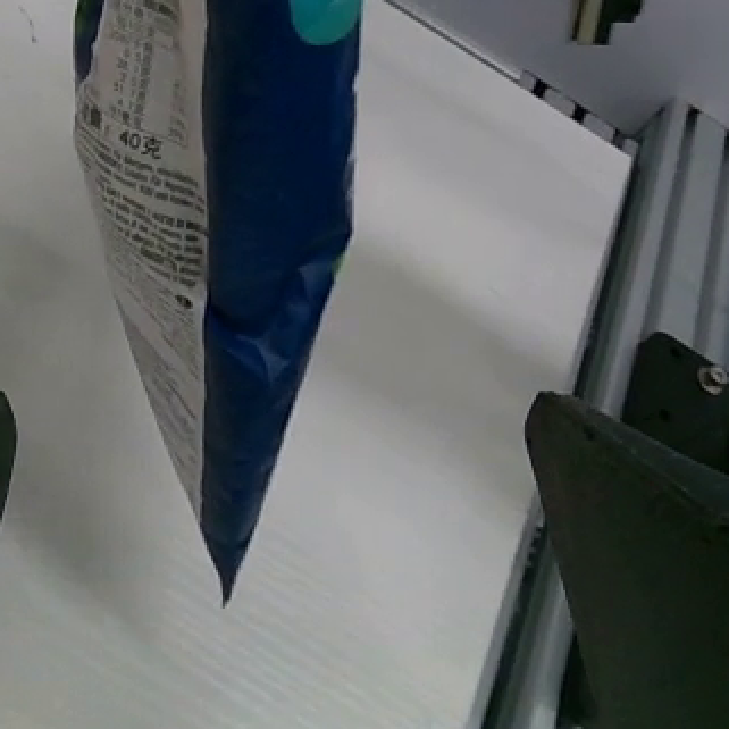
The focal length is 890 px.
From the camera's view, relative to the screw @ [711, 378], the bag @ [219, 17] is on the left.
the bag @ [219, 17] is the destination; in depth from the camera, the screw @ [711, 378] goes closer
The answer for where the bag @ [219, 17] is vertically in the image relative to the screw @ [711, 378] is up.
